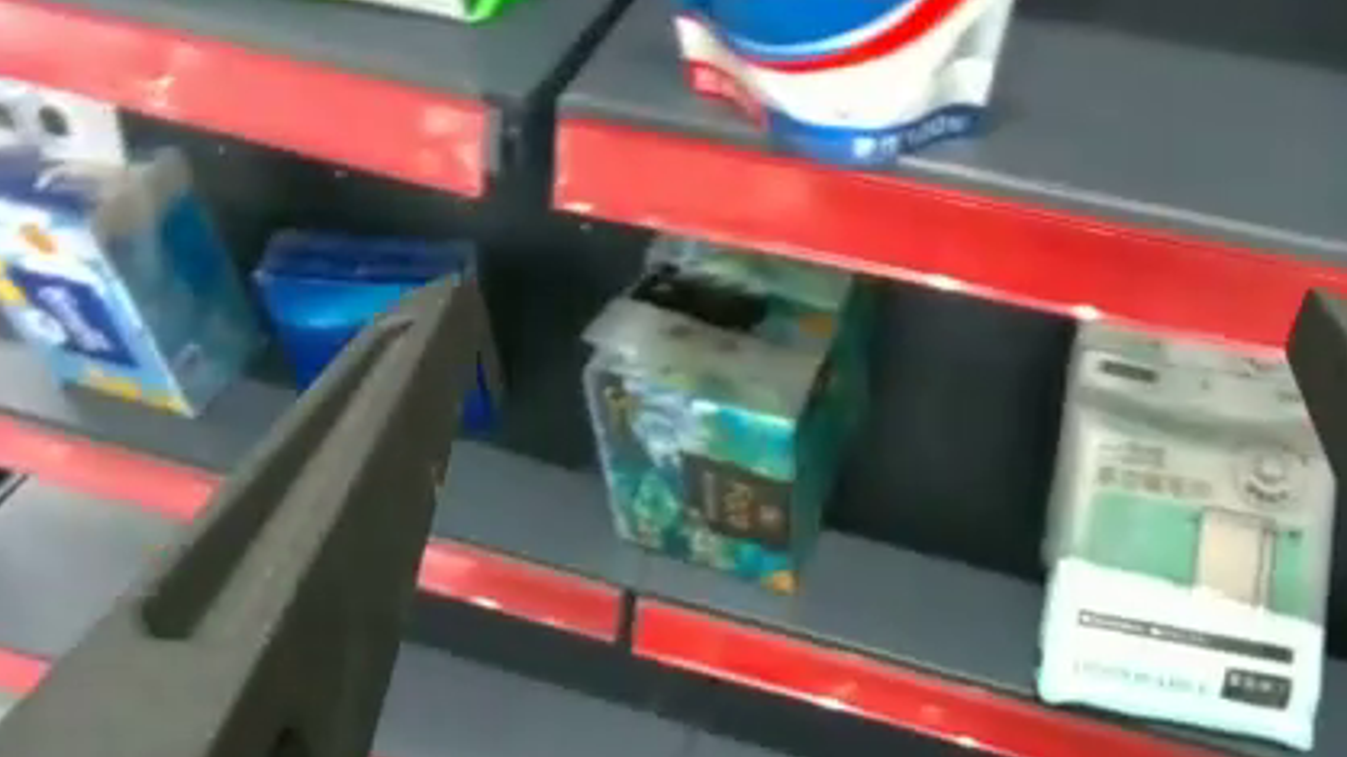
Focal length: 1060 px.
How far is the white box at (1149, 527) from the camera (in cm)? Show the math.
True span ≈ 18.1 cm
Edges: (1047, 512), (1328, 554)
Span in the image = √((1328 − 1047)² + (554 − 512)²) = 284 px
Depth = focal length × true span / span in the image = 1060 × 18.1 / 284 = 67.6 cm
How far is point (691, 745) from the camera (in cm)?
102.2
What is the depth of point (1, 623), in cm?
116.9
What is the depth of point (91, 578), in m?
1.195
